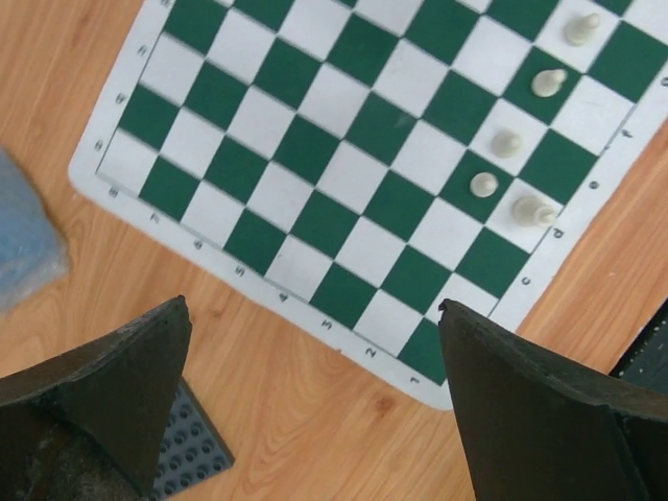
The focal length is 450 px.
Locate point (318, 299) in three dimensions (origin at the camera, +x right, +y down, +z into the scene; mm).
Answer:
(-11, 35, 324)

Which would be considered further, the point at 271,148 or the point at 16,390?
the point at 271,148

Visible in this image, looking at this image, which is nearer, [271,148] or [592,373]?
[592,373]

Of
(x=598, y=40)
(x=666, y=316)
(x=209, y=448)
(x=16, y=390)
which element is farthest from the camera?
(x=209, y=448)

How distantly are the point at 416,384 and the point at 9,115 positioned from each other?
0.363 m

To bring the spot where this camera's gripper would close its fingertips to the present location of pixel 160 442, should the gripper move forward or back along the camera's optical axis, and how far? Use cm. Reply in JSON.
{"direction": "back", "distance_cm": 2.9}

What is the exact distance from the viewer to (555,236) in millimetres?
303

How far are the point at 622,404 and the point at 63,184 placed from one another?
370mm

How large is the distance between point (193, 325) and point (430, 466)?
0.206 meters

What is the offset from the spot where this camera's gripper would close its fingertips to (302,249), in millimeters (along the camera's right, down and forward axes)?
(-16, -19, 171)

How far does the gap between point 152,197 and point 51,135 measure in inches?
3.61

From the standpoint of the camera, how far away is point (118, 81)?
31.7cm

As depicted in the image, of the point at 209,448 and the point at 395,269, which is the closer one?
the point at 395,269

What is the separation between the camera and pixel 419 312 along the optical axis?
31.9 centimetres

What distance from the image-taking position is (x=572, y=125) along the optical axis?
292 mm

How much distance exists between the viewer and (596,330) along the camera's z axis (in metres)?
0.310

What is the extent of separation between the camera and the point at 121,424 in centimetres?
9.5

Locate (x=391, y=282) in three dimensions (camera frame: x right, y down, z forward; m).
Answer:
(0.040, 0.022, 0.317)

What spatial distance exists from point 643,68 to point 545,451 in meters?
0.293

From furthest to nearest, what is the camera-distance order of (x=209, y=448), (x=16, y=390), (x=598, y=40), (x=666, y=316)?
(x=209, y=448) > (x=666, y=316) > (x=598, y=40) > (x=16, y=390)

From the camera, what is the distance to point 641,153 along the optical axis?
11.47 inches

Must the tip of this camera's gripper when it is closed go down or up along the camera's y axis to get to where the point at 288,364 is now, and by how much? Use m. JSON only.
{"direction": "down", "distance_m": 0.066}

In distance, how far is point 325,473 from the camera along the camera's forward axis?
344 millimetres

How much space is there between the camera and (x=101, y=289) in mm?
341

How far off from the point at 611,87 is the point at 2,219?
1.327 feet

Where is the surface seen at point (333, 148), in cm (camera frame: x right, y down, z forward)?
(-0.1, -6.9, 30.8)

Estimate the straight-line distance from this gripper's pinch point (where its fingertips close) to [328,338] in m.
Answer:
0.184
